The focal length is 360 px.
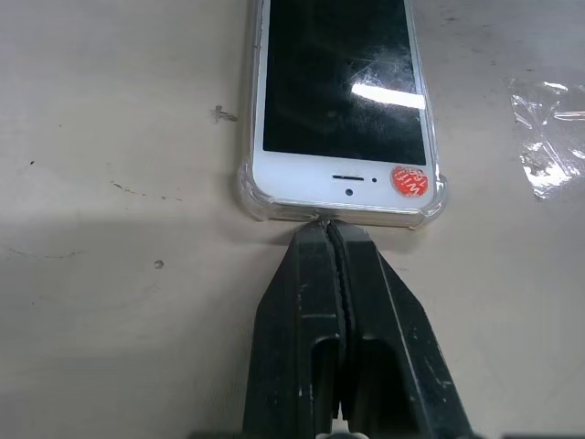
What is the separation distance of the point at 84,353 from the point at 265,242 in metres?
0.049

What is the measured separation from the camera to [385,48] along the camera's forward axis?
0.120 metres

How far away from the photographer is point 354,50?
118 millimetres

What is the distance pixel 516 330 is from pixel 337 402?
0.193ft

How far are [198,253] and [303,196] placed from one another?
0.031 metres

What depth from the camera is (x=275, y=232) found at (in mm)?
99

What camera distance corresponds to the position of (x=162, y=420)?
7.6 centimetres

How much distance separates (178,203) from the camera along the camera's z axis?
0.320ft

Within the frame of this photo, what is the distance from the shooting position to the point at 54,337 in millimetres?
80

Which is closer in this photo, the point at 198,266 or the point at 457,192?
the point at 198,266

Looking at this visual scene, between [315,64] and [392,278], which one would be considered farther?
[315,64]

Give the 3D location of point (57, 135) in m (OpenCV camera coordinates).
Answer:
(-0.066, -0.024, 0.100)

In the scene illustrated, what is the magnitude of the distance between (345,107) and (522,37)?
10.0 cm

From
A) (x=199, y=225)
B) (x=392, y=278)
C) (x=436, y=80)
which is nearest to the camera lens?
(x=392, y=278)

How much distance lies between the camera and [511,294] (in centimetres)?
9.8

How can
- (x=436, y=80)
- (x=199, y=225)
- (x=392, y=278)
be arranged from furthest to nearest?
(x=436, y=80), (x=199, y=225), (x=392, y=278)

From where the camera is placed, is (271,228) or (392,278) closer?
(392,278)

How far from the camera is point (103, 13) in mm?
120

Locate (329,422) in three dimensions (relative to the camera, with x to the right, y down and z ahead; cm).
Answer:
(0.6, 3.5, 6.2)

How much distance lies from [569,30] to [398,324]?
0.172 m

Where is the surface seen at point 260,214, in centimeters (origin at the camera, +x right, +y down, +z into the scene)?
(-0.9, -0.2, 9.9)

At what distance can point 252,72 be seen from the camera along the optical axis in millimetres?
119

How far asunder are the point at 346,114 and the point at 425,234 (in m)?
0.042
